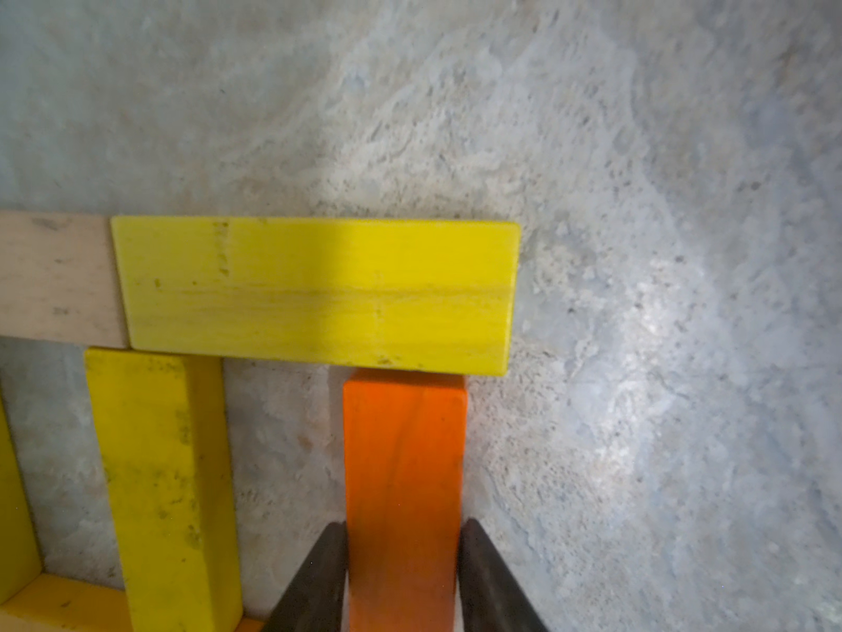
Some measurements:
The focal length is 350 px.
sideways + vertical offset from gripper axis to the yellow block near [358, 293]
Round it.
Left 0.01 metres, then up 0.06 metres.

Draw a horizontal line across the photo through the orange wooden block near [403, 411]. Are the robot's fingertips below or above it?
Below.

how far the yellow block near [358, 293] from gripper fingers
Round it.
0.06 metres.

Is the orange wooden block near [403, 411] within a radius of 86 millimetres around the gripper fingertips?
Yes.

